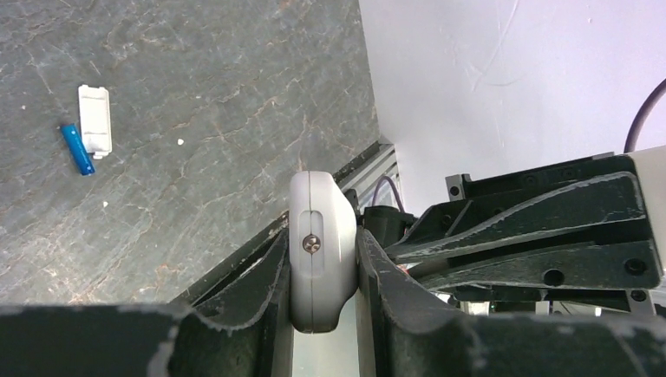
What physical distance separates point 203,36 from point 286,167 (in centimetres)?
20.6

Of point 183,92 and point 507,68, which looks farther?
point 507,68

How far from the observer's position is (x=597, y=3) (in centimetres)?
56.4

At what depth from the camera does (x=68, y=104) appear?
303mm

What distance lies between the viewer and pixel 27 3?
0.277 meters

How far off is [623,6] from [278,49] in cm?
51.7

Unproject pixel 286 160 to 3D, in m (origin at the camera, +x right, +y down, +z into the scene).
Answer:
(-0.067, -0.040, 0.541)

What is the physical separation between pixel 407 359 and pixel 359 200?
0.673m

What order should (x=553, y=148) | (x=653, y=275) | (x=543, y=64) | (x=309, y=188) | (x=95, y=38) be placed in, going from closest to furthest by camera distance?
1. (x=309, y=188)
2. (x=653, y=275)
3. (x=95, y=38)
4. (x=543, y=64)
5. (x=553, y=148)

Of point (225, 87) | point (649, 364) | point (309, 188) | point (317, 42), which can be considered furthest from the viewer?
point (317, 42)

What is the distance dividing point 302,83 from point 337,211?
48.4cm

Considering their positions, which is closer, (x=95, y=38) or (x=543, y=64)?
(x=95, y=38)

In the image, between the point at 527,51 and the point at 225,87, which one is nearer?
the point at 225,87

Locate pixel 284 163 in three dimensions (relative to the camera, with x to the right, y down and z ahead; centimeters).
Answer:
(-7.0, -3.6, 53.6)

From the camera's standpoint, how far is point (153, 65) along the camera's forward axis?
0.363 meters

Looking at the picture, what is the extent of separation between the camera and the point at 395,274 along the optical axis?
98 mm

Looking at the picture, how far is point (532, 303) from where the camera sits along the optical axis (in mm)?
201

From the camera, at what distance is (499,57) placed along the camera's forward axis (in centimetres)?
65.8

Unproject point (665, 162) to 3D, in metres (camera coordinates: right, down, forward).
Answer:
(0.157, -0.012, 0.175)

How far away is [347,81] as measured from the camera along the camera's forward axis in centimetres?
67.4

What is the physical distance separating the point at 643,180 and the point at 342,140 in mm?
514

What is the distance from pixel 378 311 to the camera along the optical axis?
7.7 cm

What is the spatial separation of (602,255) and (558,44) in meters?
0.573
